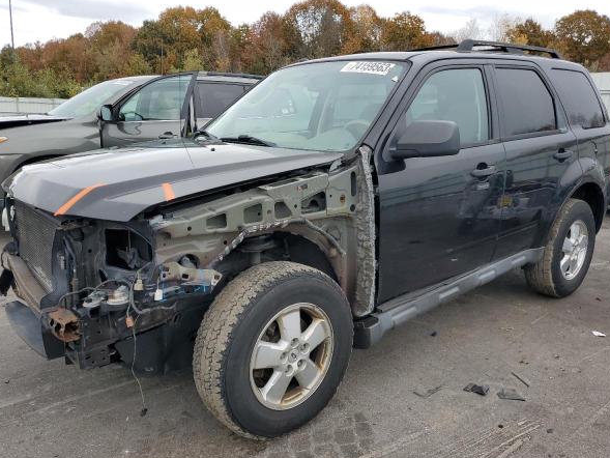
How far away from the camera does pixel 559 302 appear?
485cm

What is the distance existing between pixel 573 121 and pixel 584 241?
1068mm

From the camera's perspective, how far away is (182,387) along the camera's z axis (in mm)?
3322

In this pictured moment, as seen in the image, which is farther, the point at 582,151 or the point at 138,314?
the point at 582,151

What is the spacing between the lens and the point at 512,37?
45127 mm

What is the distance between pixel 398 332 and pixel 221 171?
7.00 feet

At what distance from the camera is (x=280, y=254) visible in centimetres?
301

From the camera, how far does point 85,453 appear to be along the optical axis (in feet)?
8.87

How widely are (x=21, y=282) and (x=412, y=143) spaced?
7.32ft

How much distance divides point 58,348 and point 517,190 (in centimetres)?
307

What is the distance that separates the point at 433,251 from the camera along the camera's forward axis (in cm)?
343

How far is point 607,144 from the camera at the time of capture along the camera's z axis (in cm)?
495

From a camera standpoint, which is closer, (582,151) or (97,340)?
(97,340)

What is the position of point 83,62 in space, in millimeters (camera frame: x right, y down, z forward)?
(-20730, -15541, 52833)

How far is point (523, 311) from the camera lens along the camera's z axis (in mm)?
4636

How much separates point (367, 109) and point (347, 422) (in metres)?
1.75

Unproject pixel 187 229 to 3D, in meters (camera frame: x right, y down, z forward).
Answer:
(-0.49, 0.00, 2.36)

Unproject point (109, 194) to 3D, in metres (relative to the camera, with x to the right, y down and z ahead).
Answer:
(-0.82, -0.15, 2.36)

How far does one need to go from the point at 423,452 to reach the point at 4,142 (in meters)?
5.50

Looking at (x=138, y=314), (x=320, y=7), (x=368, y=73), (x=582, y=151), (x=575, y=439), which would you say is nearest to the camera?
(x=138, y=314)

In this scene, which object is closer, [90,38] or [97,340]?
[97,340]

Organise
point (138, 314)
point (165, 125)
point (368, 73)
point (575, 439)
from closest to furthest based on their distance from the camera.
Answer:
point (138, 314) < point (575, 439) < point (368, 73) < point (165, 125)

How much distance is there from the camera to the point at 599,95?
200 inches
